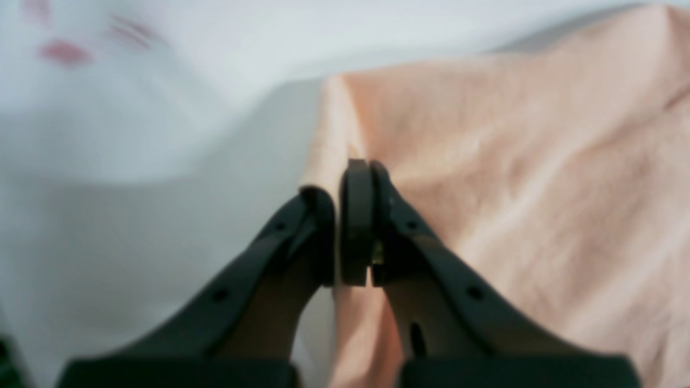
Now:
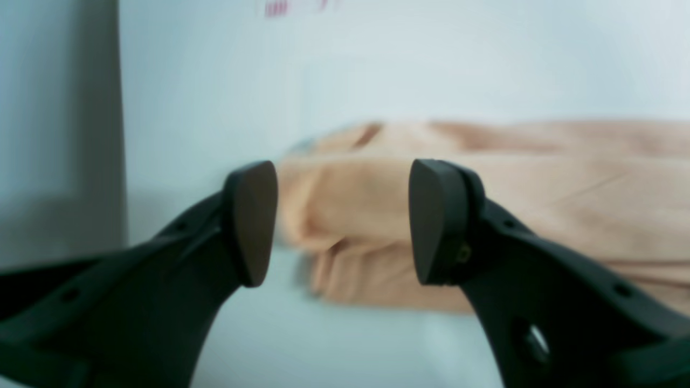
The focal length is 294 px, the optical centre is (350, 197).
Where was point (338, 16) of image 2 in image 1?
[182, 53]
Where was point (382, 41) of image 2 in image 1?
[260, 93]
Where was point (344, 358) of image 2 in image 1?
out of view
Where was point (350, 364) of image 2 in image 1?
out of view
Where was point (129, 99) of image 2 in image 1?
out of view
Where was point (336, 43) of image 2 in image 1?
[185, 101]
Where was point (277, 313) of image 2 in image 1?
out of view
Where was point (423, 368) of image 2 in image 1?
out of view
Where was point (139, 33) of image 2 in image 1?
out of view
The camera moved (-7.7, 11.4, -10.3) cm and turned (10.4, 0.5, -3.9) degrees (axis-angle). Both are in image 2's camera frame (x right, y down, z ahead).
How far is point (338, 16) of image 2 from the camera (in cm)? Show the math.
Match in image 1: (182, 53)
Lens distortion: small
Without the rotation = (182, 53) rotated by (-10.4, -0.5, 3.9) degrees = (198, 104)
Disparity in x = 198 - 338 = -140 px
Pixels from centre = 198 - 350 = -152 px
Depth = (focal length × move right - pixels from centre × move ahead) / disparity = (294 × (-7.7) - (-152) × (-10.3)) / (-140) = (-2263.8 - 1565.6) / (-140) = -3829.4 / (-140) = 27.4 cm
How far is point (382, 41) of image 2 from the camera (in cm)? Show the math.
Match in image 1: (260, 93)
Lens distortion: small
Without the rotation = (260, 93) rotated by (-10.4, -0.5, 3.9) degrees = (267, 144)
Disparity in x = 267 - 382 = -115 px
Pixels from centre = 267 - 350 = -83 px
Depth = (focal length × move right - pixels from centre × move ahead) / disparity = (294 × (-7.7) - (-83) × (-10.3)) / (-115) = (-2263.8 - 854.9) / (-115) = -3118.7 / (-115) = 27.1 cm
